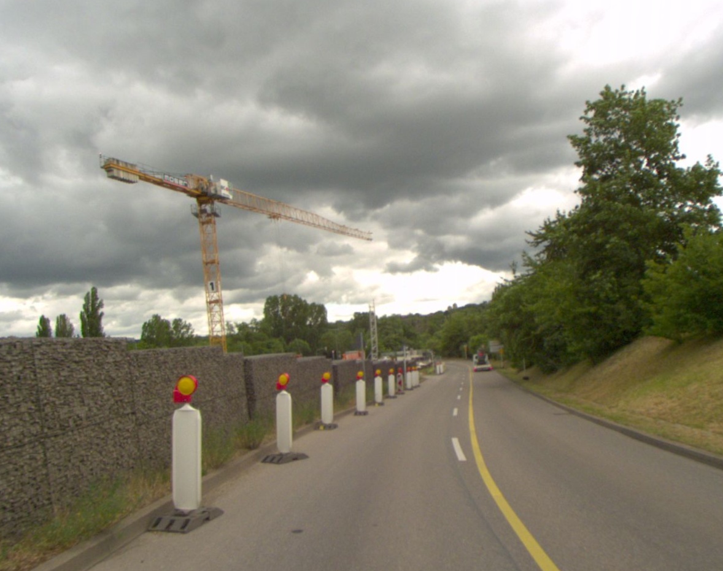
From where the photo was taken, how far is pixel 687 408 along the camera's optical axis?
535 inches

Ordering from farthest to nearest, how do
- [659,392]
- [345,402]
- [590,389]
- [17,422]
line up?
[590,389], [345,402], [659,392], [17,422]

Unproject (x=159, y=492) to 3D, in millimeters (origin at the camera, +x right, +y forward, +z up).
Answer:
(-2585, 6859, -2652)

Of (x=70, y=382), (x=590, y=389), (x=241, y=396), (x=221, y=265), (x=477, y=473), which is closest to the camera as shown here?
(x=70, y=382)

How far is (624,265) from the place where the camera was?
89.3 feet

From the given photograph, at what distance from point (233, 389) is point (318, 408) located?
17.4 ft

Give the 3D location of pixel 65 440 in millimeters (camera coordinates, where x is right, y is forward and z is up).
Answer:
(-3215, 5944, -1703)

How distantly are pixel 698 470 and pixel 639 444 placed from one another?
2.53m

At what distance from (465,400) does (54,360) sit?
22332mm

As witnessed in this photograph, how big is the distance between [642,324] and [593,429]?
45.4 feet

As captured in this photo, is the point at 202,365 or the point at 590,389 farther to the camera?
the point at 590,389

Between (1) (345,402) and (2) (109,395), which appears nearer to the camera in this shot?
(2) (109,395)

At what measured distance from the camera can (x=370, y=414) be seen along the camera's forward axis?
794 inches

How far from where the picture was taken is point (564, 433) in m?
13.0

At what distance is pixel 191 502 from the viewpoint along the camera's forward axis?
5.50m

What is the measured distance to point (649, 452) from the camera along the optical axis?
33.0ft

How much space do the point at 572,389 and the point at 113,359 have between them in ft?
79.8

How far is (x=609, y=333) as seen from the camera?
26231mm

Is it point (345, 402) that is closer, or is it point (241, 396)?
point (241, 396)

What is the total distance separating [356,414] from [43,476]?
15330 millimetres

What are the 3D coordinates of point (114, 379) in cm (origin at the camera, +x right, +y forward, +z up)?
(-318, 716, -123)

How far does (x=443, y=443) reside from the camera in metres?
12.0

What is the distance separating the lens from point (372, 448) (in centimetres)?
1139
